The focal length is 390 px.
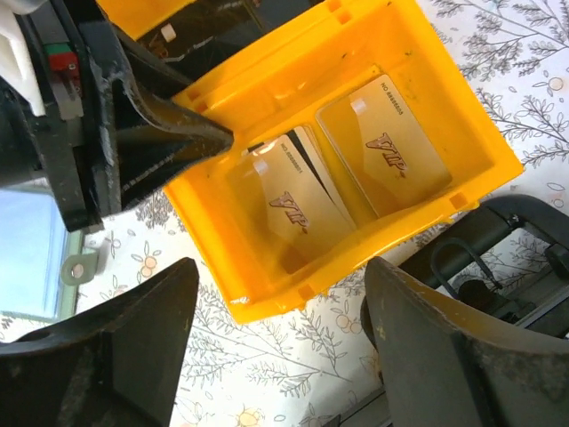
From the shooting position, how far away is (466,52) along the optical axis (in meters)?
0.27

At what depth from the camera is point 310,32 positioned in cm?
20.3

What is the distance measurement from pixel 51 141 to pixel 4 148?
2.1 centimetres

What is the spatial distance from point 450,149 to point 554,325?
0.370 ft

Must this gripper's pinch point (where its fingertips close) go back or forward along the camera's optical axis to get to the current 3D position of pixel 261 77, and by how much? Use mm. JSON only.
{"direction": "forward", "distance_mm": 58}

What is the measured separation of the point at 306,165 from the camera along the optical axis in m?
0.27

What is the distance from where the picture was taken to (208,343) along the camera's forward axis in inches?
11.18

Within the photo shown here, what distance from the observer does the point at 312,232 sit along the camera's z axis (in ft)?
0.88

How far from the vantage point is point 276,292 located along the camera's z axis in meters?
0.23

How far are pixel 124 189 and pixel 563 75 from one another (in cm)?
28.9

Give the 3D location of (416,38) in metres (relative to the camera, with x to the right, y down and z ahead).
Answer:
(0.068, -0.090, 0.199)

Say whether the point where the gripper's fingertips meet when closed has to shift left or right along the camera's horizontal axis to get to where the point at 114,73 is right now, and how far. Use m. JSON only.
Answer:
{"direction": "left", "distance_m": 0.053}

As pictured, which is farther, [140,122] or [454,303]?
[140,122]

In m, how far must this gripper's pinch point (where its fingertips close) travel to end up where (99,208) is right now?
0.09

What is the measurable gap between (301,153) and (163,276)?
0.555ft

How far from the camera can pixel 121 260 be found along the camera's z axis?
29.6 cm

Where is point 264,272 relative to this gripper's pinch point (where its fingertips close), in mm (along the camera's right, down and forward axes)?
(-12, 21, 117)

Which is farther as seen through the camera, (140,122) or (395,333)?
(140,122)

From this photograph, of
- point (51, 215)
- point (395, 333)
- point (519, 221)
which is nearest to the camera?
point (395, 333)

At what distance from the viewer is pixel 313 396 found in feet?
0.89

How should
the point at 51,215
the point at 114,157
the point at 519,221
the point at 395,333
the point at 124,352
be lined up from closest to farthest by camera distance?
the point at 124,352 → the point at 395,333 → the point at 114,157 → the point at 519,221 → the point at 51,215

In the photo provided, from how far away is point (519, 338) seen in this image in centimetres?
7.1

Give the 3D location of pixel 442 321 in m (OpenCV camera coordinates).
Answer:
(0.035, 0.024, 0.084)

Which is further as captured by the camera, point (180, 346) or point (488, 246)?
point (488, 246)

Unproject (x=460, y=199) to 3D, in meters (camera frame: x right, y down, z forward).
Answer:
(0.087, -0.007, 0.190)

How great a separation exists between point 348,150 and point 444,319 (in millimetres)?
193

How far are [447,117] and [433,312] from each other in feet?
0.52
